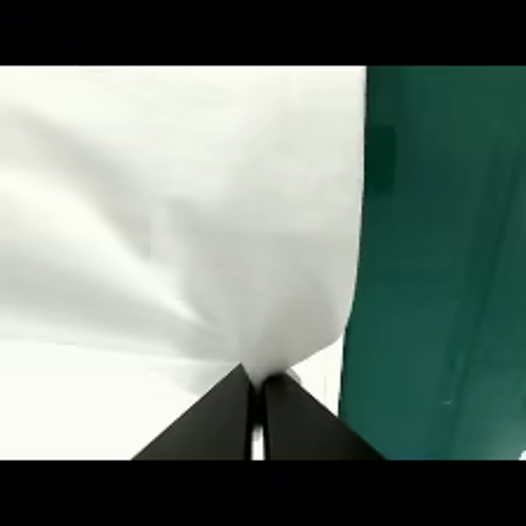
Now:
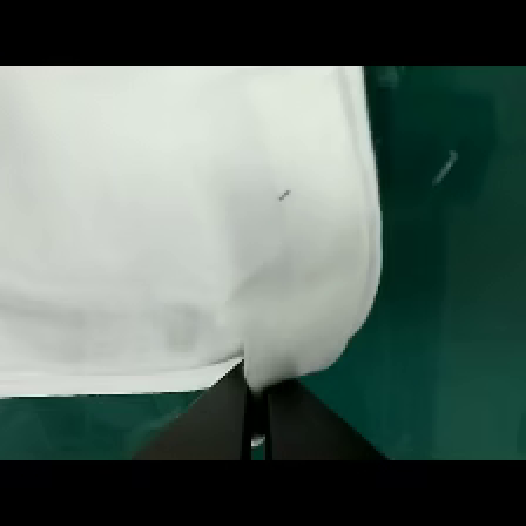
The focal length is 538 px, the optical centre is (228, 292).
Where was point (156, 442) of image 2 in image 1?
on the gripper
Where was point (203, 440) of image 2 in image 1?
on the gripper
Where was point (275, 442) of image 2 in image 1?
on the gripper
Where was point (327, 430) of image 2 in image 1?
on the gripper
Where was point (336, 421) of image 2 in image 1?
on the gripper
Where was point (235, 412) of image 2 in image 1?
on the gripper
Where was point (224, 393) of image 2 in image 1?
on the gripper
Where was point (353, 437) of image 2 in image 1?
on the gripper
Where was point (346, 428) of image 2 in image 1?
on the gripper
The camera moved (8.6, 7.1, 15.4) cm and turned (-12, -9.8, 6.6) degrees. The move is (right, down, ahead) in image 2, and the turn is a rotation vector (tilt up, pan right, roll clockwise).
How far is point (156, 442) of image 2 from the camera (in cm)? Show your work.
In image 1: it moves with the camera, so can't triangulate
Depth ~ 11.0 cm
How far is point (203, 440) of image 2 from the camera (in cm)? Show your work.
In image 1: it moves with the camera, so can't triangulate
Depth ~ 11.1 cm
